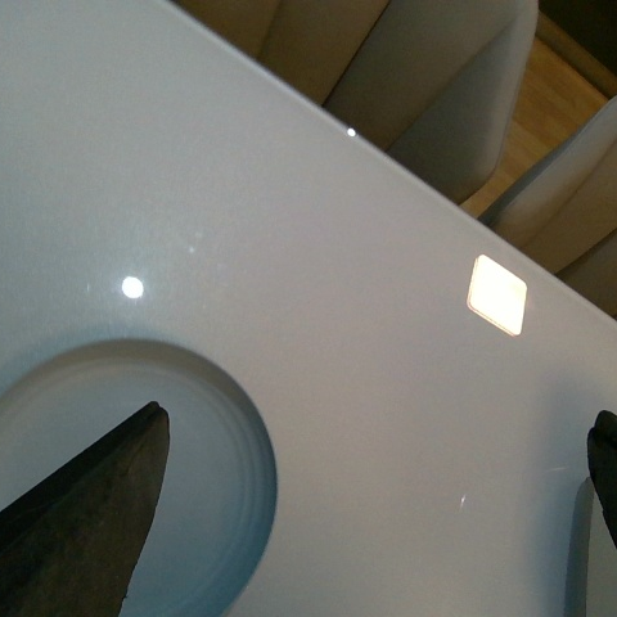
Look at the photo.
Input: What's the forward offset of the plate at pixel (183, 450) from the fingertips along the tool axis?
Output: 19.1 centimetres
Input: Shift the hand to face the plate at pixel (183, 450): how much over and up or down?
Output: 11.3 centimetres to the left, 19.6 centimetres down
